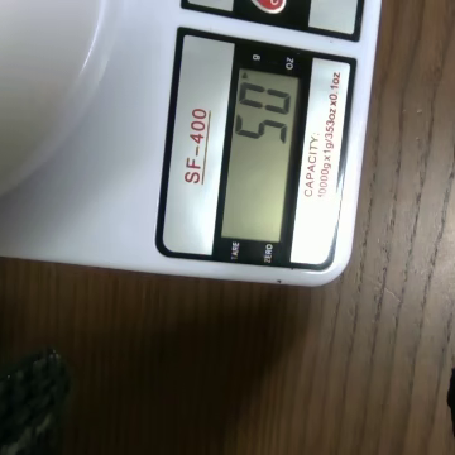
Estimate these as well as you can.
For alignment with the scale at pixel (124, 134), the direction of travel is left.
The end-effector-frame vertical offset from the gripper line to the scale comes out to 4.4 centimeters up.
The scene depth at the scale is 12.1 centimeters.
